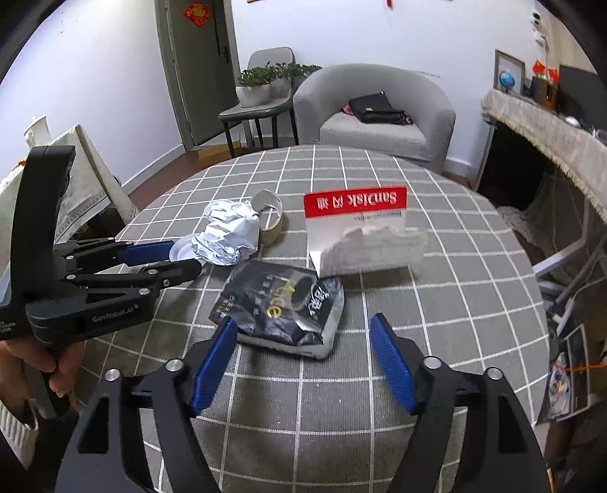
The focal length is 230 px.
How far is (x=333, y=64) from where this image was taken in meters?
1.128

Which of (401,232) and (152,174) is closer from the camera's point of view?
(401,232)

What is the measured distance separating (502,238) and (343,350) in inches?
8.45

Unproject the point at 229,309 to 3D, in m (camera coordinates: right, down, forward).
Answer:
(-0.044, 0.032, 0.133)

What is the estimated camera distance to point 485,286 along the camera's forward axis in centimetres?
15.1

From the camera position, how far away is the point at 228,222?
0.173 m

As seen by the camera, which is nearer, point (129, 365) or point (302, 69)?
point (129, 365)

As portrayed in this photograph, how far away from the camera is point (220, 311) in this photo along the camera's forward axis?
13.3 cm

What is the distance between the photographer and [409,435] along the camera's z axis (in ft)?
0.299

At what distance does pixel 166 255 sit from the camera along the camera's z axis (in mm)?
192

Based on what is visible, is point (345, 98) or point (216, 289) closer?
point (216, 289)

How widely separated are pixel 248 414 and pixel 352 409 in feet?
0.196

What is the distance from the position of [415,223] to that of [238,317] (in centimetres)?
18.2

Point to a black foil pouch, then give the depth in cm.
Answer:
(282, 303), 13.1 cm

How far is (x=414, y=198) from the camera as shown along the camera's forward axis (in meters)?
0.240

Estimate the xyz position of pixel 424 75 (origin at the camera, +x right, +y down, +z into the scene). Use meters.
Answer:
(0.750, -1.113, 0.966)

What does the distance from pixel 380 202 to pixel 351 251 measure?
0.048 m

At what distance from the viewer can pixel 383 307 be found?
6.00 inches
